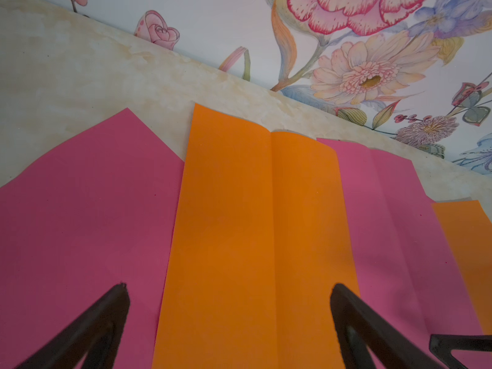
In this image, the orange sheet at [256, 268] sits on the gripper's right.
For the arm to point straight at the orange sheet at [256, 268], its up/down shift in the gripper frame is 7.1 centimeters down.
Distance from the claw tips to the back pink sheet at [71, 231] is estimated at 13.6 centimeters.
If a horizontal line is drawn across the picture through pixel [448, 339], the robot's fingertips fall above it.
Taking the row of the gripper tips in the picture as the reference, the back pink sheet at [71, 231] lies above it.
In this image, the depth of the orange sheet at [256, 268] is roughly 19.6 centimeters.
